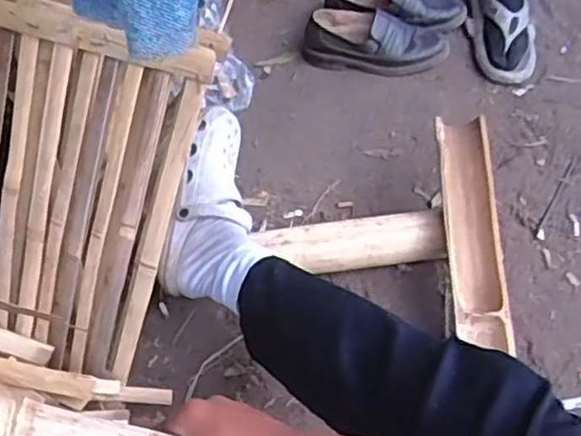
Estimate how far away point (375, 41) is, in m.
1.288
